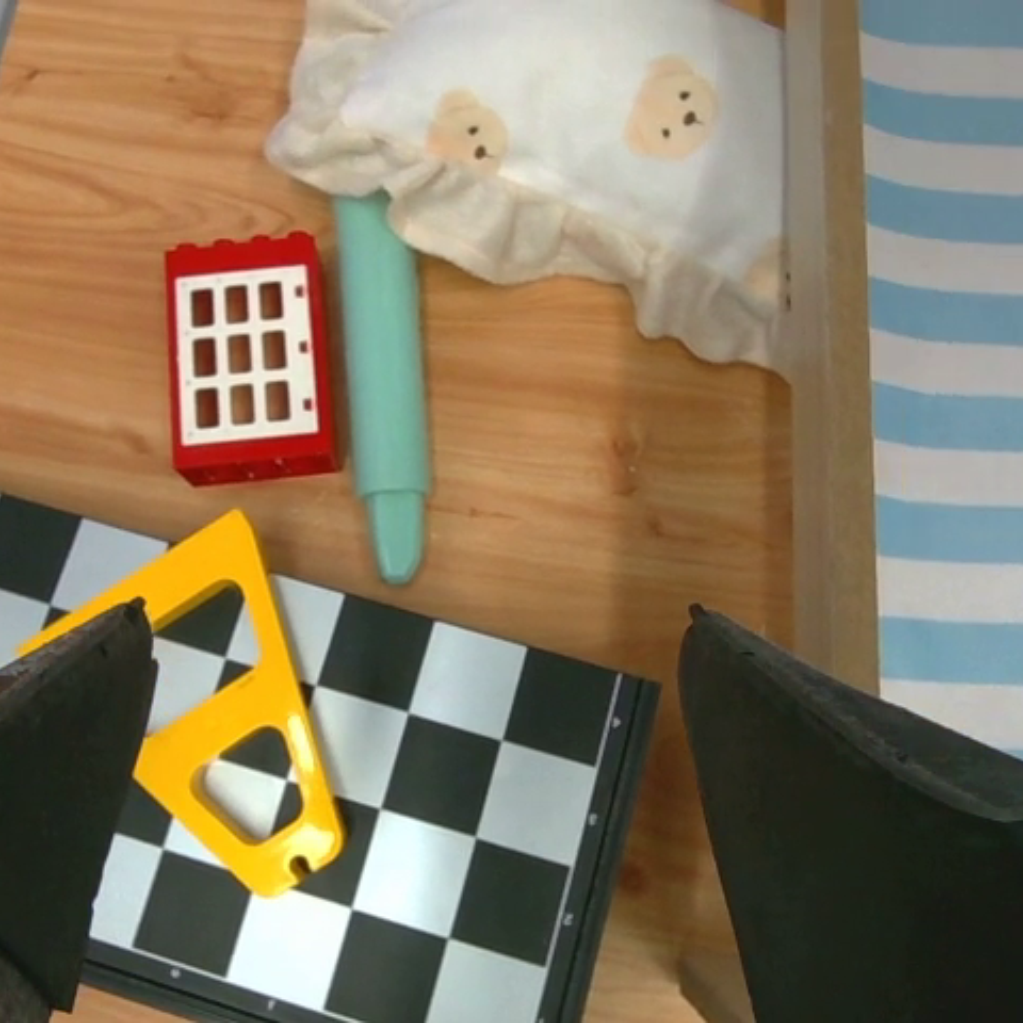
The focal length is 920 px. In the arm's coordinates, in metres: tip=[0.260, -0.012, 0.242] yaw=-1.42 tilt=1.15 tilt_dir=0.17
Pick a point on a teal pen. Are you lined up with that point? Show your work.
Teal pen: pixel (378, 275)
Spot straight below the gripper: (432, 701)
Error right in the picture ≈ -0.023 m
Error up in the picture ≈ 0.172 m
Picture right, in the arm's axes = (cos(yaw), sin(yaw)) = (cos(-1.42), sin(-1.42)) = (0.150, -0.989)
Picture up, in the arm's axes = (-sin(yaw), cos(yaw)) = (0.989, 0.150)
Move = error right × picture right + error up × picture up = -0.023 × (0.150, -0.989) + 0.172 × (0.989, 0.150) = (0.167, 0.049) m
New position = tip + move = (0.260, -0.012) + (0.167, 0.049) = (0.427, 0.037) m
Length of the move = √(0.167² + 0.049²) = 0.174 m
Lined up (within 0.02 m)? 0.174 ≥ 0.02, so no
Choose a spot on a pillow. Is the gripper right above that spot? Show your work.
Pillow: pixel (561, 126)
Spot straight below the gripper: (432, 701)
Error right in the picture ≈ 0.050 m
Error up in the picture ≈ 0.222 m
Picture right, in the arm's axes = (cos(yaw), sin(yaw)) = (cos(-1.42), sin(-1.42)) = (0.150, -0.989)
Picture up, in the arm's axes = (-sin(yaw), cos(yaw)) = (0.989, 0.150)
Move = error right × picture right + error up × picture up = 0.050 × (0.150, -0.989) + 0.222 × (0.989, 0.150) = (0.227, -0.016) m
New position = tip + move = (0.260, -0.012) + (0.227, -0.016) = (0.487, -0.028) m
Length of the move = √(0.227² + (-0.016)²) = 0.228 m
Lined up (within 0.02 m)? 0.228 ≥ 0.02, so no
